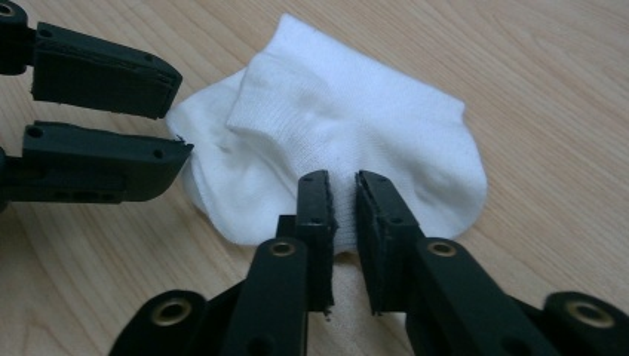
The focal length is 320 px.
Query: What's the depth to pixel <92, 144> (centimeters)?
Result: 8.3
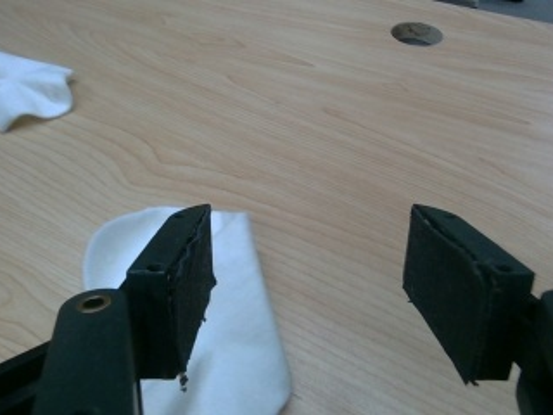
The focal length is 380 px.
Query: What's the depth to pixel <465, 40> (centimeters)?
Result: 35.3
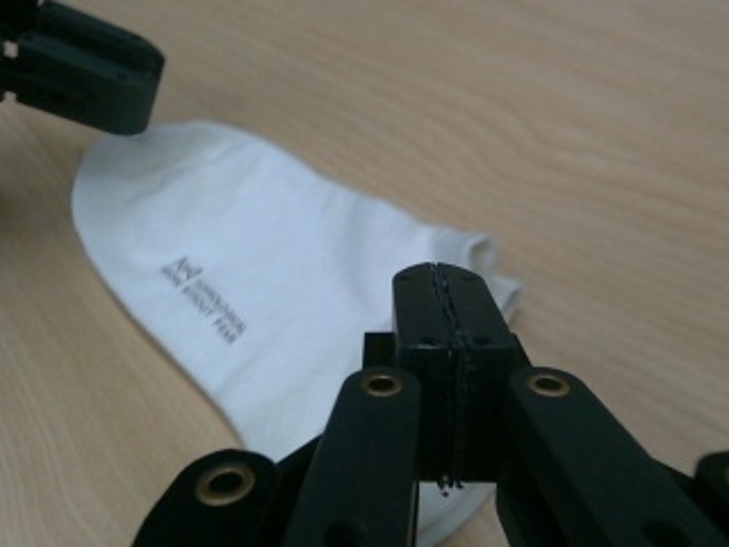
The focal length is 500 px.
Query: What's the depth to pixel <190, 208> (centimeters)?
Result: 19.3
